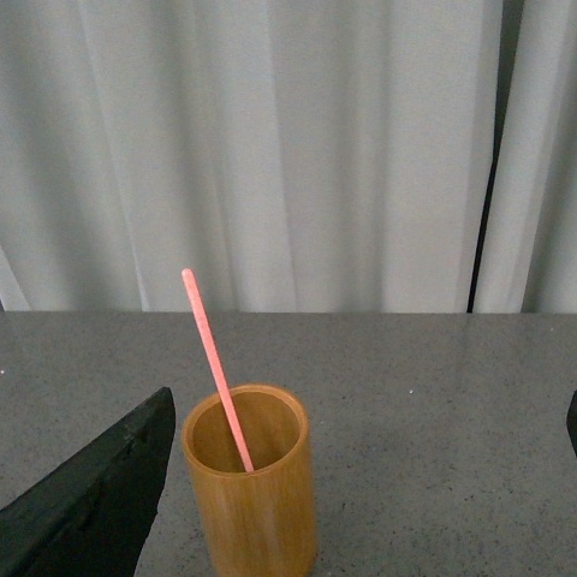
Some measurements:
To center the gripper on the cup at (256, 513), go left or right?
left
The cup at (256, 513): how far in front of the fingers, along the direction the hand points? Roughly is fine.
10 centimeters
